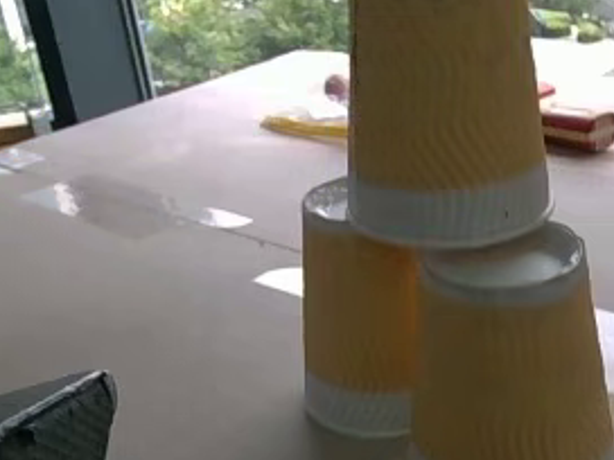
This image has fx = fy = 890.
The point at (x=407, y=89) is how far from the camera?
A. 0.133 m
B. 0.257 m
B
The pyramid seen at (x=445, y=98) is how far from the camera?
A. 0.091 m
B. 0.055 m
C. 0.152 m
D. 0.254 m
D
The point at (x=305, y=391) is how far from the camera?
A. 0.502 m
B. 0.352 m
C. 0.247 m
B
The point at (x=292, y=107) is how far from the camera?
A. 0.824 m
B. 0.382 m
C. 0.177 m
A
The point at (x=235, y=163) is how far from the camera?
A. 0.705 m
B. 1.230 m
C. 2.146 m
A
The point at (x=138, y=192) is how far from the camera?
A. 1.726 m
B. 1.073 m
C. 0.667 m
C
